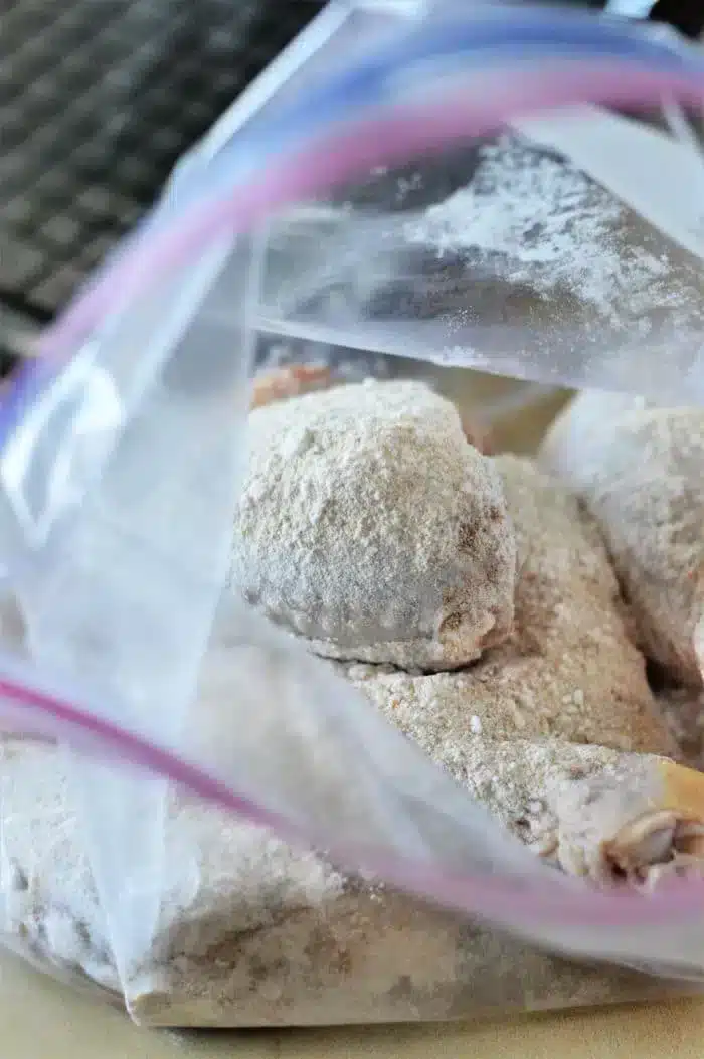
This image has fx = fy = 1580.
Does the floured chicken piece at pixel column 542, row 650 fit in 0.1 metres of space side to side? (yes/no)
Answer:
Yes.
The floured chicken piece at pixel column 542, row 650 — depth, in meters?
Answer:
0.328 metres.
